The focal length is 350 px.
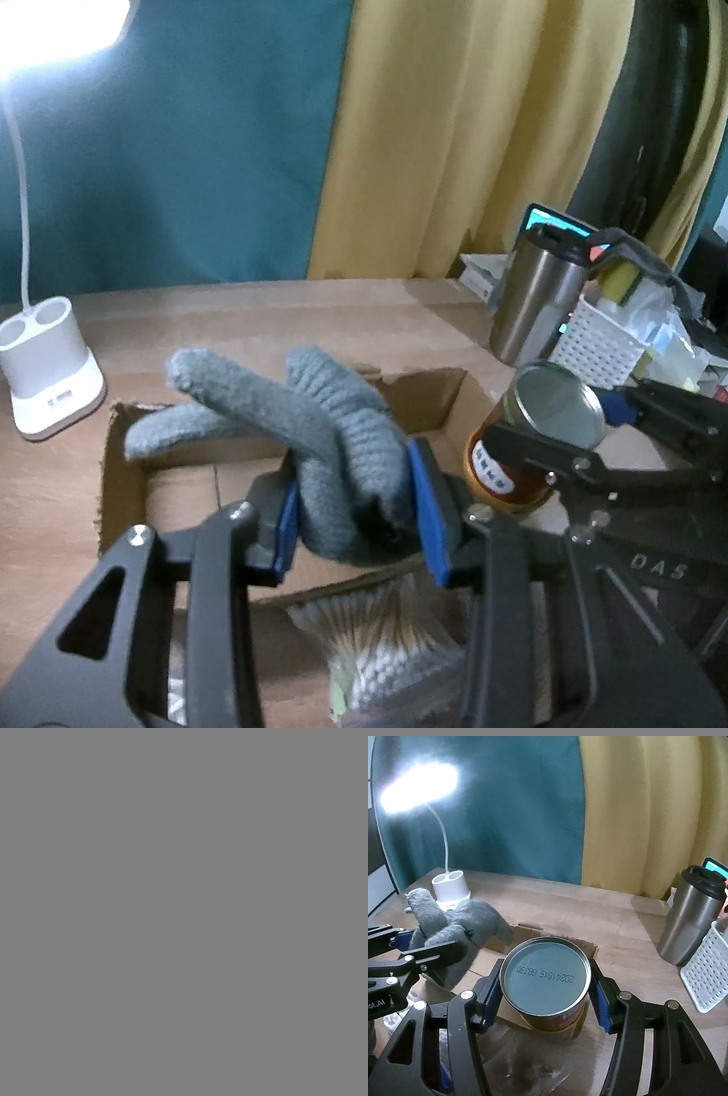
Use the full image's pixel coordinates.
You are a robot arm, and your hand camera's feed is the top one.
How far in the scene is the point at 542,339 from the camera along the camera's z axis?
0.357 meters

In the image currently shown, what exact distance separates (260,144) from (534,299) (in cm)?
33.8

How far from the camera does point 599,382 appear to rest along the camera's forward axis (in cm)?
32.3

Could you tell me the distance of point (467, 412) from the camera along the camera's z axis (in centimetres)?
25.4

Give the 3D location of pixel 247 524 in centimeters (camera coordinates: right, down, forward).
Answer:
(-2.7, 3.7, 6.9)

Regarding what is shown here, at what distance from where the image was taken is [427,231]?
1.515 feet

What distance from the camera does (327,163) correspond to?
0.345 metres

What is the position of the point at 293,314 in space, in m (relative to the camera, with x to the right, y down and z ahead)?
(-0.081, -0.058, 0.391)

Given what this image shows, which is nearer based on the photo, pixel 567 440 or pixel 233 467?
pixel 567 440

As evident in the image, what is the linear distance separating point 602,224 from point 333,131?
929 millimetres

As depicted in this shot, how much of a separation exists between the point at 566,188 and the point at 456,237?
0.719ft

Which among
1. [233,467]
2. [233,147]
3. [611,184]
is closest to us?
[233,467]

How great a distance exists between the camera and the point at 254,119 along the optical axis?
0.910ft

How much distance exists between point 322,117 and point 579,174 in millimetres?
420

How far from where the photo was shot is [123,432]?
0.552 feet

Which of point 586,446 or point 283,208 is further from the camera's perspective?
point 283,208

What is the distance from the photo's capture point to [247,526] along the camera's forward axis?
0.225 ft
